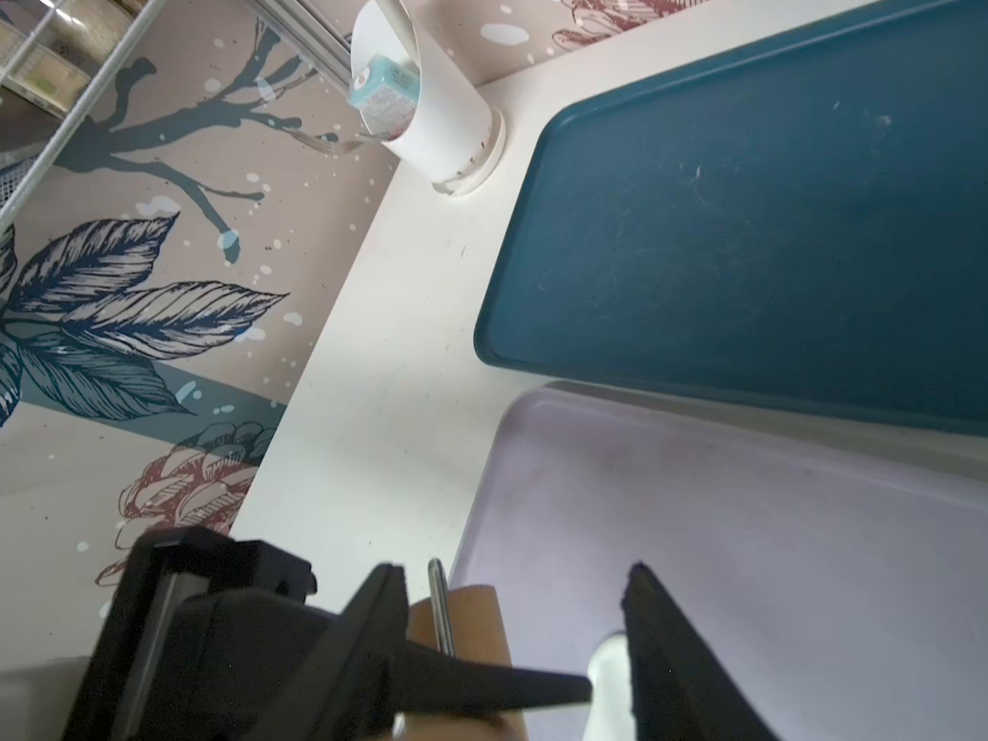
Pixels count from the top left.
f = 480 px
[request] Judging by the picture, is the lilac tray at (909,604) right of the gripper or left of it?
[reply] Right
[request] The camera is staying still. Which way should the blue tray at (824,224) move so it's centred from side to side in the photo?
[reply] Left
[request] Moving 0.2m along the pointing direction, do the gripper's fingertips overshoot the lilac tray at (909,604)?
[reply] Yes
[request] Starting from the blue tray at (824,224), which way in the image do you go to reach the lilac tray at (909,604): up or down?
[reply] Down
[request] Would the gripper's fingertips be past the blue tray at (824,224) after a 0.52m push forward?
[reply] Yes
